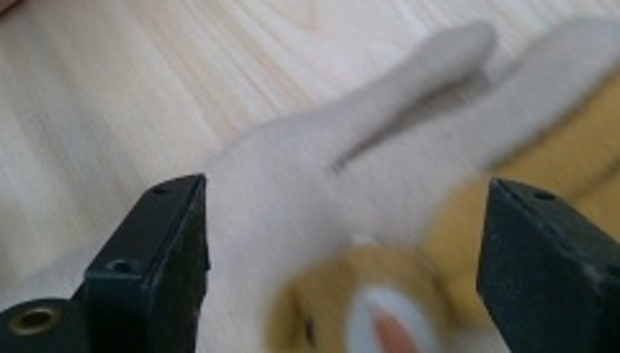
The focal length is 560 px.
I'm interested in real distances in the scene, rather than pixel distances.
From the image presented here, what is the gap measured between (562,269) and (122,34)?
0.587ft

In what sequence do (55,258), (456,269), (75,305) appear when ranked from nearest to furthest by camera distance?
(75,305), (456,269), (55,258)

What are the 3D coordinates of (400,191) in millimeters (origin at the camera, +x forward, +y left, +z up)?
(141, -22, -4)

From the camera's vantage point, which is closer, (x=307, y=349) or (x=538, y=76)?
(x=307, y=349)

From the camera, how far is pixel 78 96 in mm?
201

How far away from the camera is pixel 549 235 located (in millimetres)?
80

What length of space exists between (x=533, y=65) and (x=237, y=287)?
0.099m

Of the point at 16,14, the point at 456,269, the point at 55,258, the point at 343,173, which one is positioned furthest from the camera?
the point at 16,14

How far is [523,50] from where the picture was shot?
0.184 m

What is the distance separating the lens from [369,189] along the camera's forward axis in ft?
0.464

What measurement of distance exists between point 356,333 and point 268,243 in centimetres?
3.6

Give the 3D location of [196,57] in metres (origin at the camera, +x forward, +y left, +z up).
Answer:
(0.199, 0.041, 0.042)

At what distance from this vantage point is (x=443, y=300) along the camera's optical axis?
0.110m

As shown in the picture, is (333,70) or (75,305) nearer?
(75,305)

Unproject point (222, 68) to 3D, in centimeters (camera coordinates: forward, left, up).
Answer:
(19.6, 3.1, 3.8)

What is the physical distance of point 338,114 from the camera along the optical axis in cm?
15.1

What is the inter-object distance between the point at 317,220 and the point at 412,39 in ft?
0.277

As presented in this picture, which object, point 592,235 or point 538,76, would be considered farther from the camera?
point 538,76

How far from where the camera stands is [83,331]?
6.3 cm

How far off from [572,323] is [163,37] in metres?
0.172

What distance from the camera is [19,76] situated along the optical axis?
20.7 cm

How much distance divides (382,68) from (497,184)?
0.100 metres

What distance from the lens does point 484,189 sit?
13.7 cm
